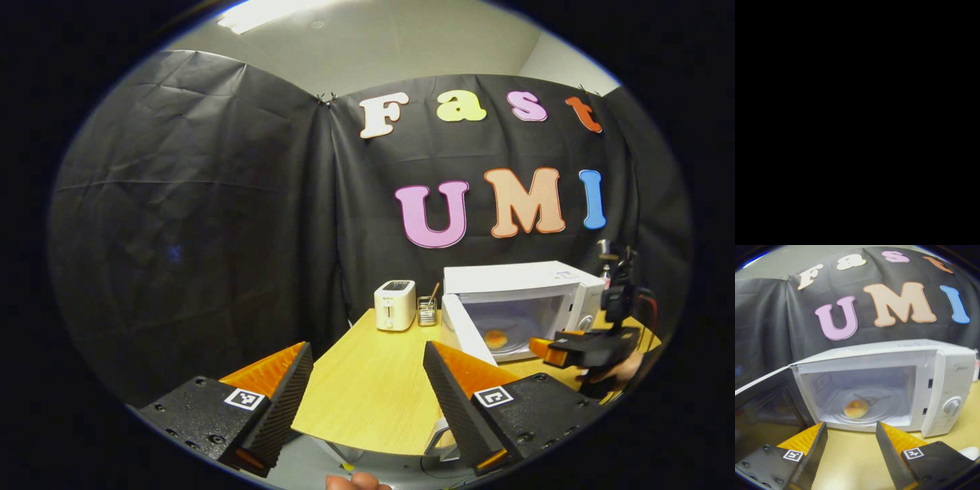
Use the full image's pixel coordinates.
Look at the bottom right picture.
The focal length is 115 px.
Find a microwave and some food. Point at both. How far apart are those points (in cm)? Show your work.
Microwave: pixel (886, 362), depth ~ 21.4 cm
Food: pixel (856, 408), depth ~ 33.6 cm
Offset across the image ~ 15.3 cm
Depth offset = 33.6 - 21.4 = 12.2 cm
Total distance = sqrt(offset across the image**2 + depth offset**2) = sqrt(15.3**2 + 12.2**2) = 19.6 cm
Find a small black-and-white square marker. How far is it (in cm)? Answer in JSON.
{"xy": [792, 455], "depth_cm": 5.9}
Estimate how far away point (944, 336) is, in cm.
47.4
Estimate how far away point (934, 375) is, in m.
0.185
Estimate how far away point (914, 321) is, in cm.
51.6
